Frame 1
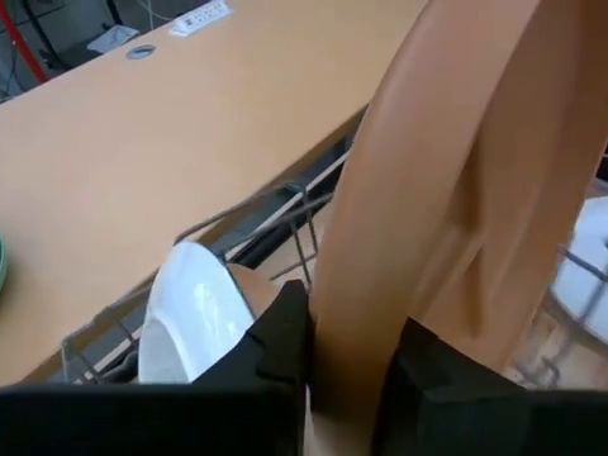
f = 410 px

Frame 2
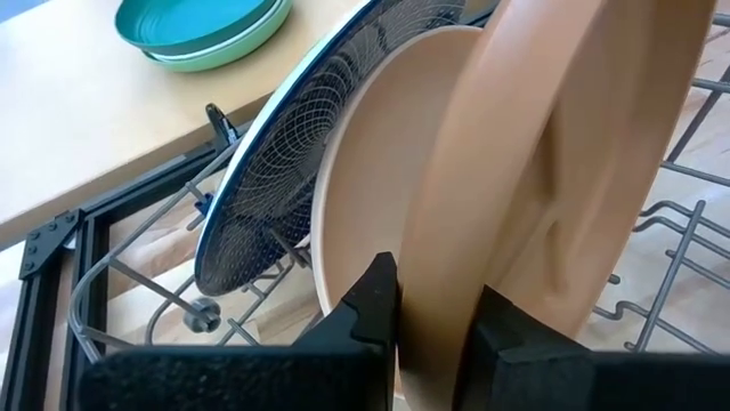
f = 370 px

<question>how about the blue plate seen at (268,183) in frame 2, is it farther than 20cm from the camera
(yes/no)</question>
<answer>No.</answer>
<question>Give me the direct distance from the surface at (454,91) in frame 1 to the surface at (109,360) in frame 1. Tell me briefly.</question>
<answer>42.8cm</answer>
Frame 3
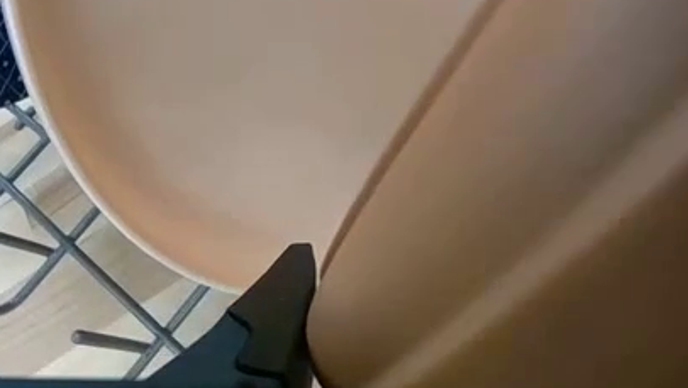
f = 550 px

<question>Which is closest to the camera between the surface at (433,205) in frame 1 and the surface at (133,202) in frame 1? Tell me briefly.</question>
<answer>The surface at (433,205) in frame 1 sits closer.</answer>
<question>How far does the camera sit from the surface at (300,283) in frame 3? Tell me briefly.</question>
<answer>I'd estimate 8.6cm.</answer>
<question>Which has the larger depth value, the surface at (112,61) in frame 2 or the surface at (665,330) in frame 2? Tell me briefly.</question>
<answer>the surface at (112,61) in frame 2</answer>
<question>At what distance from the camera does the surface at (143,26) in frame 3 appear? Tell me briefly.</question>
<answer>Roughly 13.8cm.</answer>
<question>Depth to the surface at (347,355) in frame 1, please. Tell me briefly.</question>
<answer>Close to 7.7cm.</answer>
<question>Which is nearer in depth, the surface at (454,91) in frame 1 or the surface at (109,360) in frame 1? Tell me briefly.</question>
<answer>Looks like the surface at (454,91) in frame 1.</answer>
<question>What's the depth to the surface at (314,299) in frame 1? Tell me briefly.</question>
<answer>Estimated at 8.1cm.</answer>
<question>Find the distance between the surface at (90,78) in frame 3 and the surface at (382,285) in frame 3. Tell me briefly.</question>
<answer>Looks like 10.1cm.</answer>
